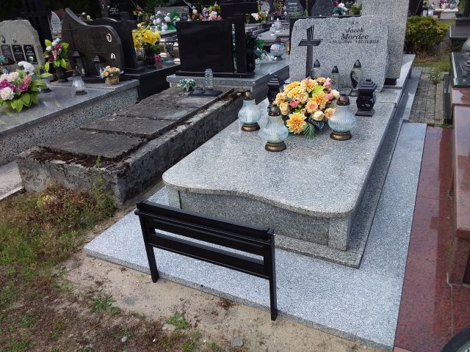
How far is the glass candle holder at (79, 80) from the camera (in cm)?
430.2
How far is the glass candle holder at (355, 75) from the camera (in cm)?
370.6
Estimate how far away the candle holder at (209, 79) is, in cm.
446.2
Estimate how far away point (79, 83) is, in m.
4.231
